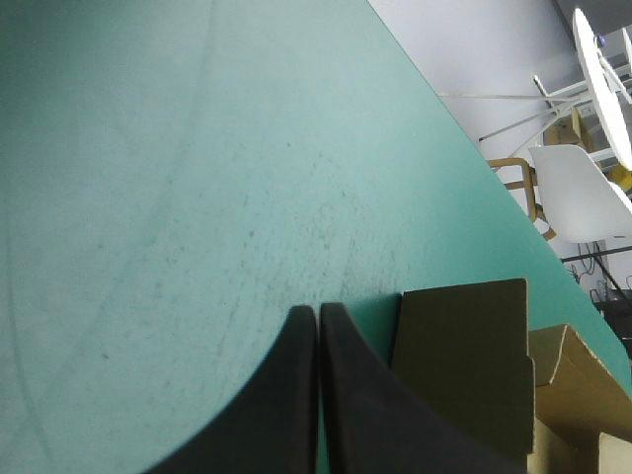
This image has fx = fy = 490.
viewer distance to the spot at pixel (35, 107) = 23 centimeters
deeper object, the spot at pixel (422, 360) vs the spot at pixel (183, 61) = the spot at pixel (422, 360)
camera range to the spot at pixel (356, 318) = 38 centimeters
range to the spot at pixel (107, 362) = 23 centimeters
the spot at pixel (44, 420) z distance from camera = 20 centimeters
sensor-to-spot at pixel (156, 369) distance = 24 centimeters
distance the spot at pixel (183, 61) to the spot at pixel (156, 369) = 19 centimeters
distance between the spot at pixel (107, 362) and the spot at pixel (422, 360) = 23 centimeters
